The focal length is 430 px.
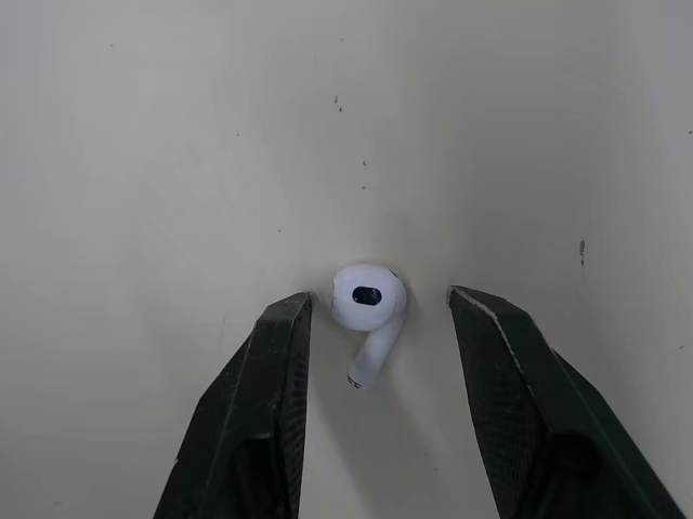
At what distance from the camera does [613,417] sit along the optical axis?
0.06 meters

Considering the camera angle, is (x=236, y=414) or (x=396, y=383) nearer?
(x=236, y=414)

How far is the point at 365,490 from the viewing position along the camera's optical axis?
114 millimetres

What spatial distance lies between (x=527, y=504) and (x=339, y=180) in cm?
7.2

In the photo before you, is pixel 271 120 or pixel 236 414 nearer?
pixel 236 414

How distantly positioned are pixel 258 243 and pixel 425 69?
0.06 metres

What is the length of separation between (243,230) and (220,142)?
0.83 inches

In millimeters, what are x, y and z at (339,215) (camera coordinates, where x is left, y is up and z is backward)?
(2, 11, -100)

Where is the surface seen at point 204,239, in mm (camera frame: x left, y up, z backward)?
(35, 6, -103)

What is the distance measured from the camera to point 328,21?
3.56 inches

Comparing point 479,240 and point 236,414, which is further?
point 479,240

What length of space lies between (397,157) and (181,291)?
0.205 ft

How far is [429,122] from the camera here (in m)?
0.10

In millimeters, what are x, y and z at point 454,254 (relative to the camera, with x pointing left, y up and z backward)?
(-25, 2, -100)

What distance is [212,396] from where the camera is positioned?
0.07 metres

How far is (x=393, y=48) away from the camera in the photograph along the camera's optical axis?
0.300 ft

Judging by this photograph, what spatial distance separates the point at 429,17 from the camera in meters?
0.09

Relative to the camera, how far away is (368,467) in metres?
0.11

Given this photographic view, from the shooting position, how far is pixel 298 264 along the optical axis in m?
0.10

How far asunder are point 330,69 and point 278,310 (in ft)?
0.18

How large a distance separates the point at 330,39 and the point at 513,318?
0.07m
